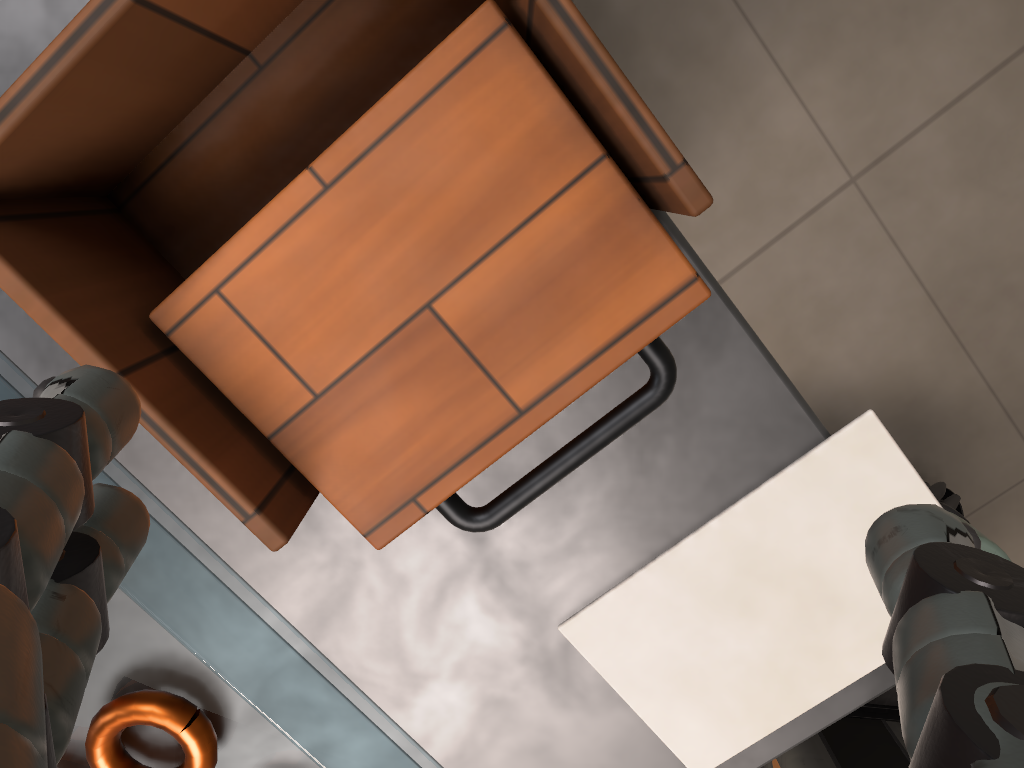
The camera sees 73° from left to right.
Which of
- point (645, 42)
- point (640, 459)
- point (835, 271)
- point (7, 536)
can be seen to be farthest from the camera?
point (835, 271)

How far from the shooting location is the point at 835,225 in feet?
3.43

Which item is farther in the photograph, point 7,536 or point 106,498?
point 106,498

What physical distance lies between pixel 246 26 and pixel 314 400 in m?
0.13

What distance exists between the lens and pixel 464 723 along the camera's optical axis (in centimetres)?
35.9

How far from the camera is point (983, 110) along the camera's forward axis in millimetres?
999

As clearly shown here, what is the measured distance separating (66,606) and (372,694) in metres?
0.29

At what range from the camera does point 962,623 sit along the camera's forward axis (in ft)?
0.30

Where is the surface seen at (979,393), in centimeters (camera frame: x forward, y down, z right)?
(111.9, 1.5, 76.1)

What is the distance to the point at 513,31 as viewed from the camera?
0.690 feet

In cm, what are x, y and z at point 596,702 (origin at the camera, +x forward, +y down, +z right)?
(35.5, 16.4, 4.4)

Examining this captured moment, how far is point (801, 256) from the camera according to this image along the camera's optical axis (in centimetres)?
105.9

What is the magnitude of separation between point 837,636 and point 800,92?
2.921 feet

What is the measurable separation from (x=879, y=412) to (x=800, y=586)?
0.92 m

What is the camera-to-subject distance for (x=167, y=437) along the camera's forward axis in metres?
0.22

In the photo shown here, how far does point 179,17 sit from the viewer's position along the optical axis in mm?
206

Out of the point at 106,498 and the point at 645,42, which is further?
the point at 645,42

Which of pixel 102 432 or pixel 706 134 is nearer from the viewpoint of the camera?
pixel 102 432

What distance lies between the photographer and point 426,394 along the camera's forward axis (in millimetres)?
243

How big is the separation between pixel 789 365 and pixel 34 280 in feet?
3.53

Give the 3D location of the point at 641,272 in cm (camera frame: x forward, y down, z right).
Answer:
(23.0, -3.7, 4.3)

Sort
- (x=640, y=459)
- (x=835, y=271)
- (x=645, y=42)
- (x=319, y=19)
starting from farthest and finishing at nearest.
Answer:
1. (x=835, y=271)
2. (x=645, y=42)
3. (x=640, y=459)
4. (x=319, y=19)

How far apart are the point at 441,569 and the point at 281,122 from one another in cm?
21.0
